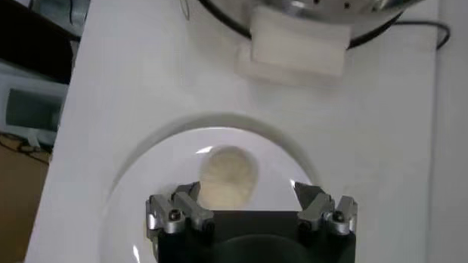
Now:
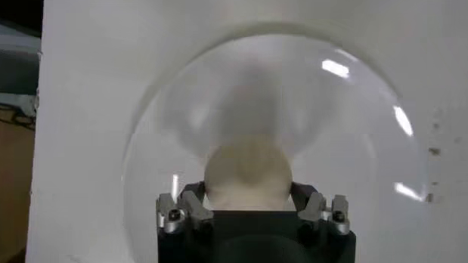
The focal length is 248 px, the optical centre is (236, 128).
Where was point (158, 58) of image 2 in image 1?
[142, 132]
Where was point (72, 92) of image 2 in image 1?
[78, 152]
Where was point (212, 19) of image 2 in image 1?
[183, 108]
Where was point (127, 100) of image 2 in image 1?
[116, 160]
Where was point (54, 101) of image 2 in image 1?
[63, 157]
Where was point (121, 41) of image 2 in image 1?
[118, 118]
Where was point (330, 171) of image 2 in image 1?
hidden
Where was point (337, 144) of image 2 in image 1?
[267, 205]
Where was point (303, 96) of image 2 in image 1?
[243, 167]
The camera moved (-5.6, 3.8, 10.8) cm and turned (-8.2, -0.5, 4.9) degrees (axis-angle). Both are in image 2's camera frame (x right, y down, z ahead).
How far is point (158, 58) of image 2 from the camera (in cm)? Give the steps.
In image 1: (142, 132)
Lens distortion: small
Corrected for the turn = (142, 132) rotated by (8.2, 0.5, -4.9) degrees = (143, 104)
Disparity in y = 104 - 58 = 46 px
Pixels from centre = 104 - 128 = -24 px
Depth = (focal length * move down - pixels from centre * move ahead) / disparity = (248 * 3.8 - (-24) * 10.8) / 46 = (942.4 - (-259.2)) / 46 = 1201.6 / 46 = 26.1 cm
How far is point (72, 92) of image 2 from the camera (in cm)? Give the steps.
In image 1: (78, 152)
Lens distortion: small
Corrected for the turn = (78, 152) rotated by (8.2, 0.5, -4.9) degrees = (83, 130)
Disparity in y = 130 - 92 = 38 px
Pixels from centre = 130 - 128 = 2 px
Depth = (focal length * move down - pixels from centre * move ahead) / disparity = (248 * 3.8 - 2 * 10.8) / 38 = (942.4 - 21.6) / 38 = 920.8 / 38 = 24.2 cm
